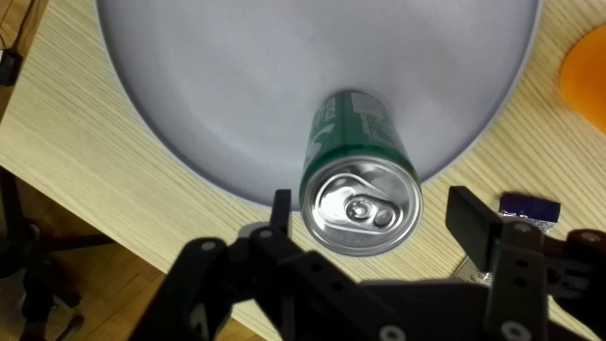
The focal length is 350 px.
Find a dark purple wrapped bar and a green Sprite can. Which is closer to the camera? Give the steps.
Dark purple wrapped bar: at (529, 208), depth ≈ 25.1 cm
Green Sprite can: at (355, 128), depth ≈ 16.8 cm
Compare the depths: 16.8 < 25.1
Closer: green Sprite can
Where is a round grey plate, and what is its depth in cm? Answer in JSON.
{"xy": [227, 85], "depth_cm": 24.2}
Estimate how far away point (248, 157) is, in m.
0.26
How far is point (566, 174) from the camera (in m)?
0.24
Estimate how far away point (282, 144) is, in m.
0.26
